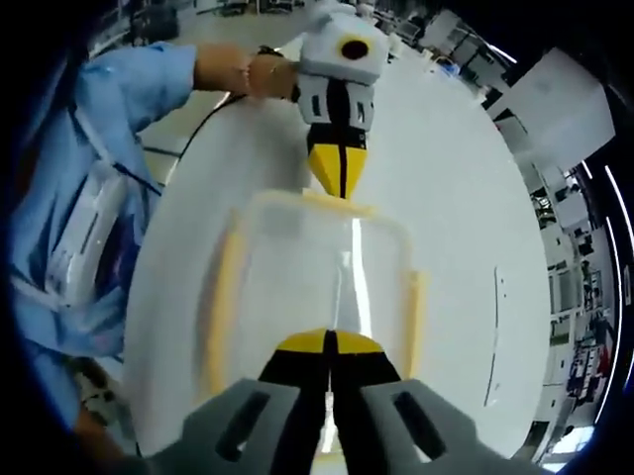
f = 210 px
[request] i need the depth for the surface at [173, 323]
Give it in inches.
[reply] I'd say 5.9 in.
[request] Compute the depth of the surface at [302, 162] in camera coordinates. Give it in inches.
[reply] Estimated at 10.1 in.
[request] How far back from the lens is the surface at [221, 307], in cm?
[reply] That's 11.6 cm.
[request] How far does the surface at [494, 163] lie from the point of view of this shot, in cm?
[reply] 53.4 cm, roughly.
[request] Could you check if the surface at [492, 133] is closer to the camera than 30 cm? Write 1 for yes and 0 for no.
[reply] 0
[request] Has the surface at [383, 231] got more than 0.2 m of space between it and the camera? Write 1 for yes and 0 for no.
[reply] 1
